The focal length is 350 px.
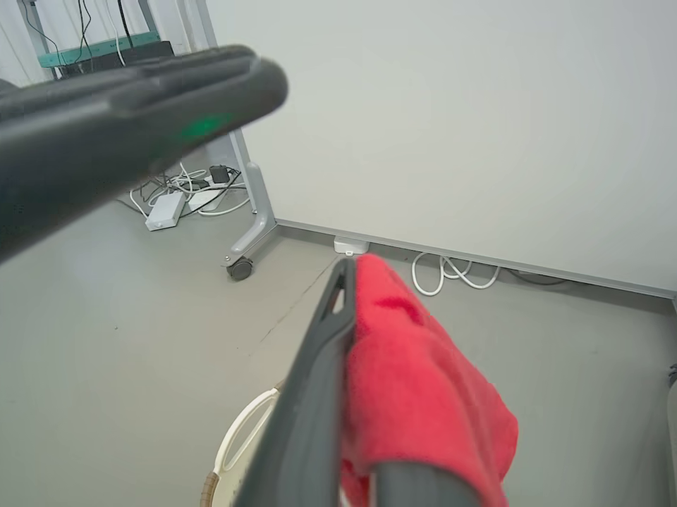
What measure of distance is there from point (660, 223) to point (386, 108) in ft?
1.697

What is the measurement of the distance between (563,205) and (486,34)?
0.322 m

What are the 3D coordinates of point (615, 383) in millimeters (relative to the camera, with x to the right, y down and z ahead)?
(478, 225, 554)

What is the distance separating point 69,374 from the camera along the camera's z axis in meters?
0.745

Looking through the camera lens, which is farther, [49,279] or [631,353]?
[49,279]

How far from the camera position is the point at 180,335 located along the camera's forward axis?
0.788 meters

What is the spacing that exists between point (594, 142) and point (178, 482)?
846mm

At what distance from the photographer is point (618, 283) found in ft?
2.063

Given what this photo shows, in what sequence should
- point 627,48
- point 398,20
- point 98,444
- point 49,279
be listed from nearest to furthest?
point 627,48
point 398,20
point 98,444
point 49,279

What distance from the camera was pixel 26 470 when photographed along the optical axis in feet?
1.937

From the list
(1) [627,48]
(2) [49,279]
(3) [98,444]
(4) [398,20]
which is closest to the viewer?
(1) [627,48]

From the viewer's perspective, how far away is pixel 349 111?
0.682 meters

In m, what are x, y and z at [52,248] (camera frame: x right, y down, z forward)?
(-0.952, -0.015, 1.175)

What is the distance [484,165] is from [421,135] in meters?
0.129

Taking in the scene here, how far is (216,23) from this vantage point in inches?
27.54

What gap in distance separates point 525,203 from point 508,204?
0.029 metres

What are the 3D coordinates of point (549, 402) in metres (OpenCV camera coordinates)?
(0.352, 0.250, 0.551)

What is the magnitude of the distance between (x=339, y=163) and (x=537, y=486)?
676 mm

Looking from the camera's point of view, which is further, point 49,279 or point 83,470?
point 49,279

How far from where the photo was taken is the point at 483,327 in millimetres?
688

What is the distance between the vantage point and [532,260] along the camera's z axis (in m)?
0.690

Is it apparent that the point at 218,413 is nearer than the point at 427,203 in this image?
Yes

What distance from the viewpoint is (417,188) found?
71.3 cm
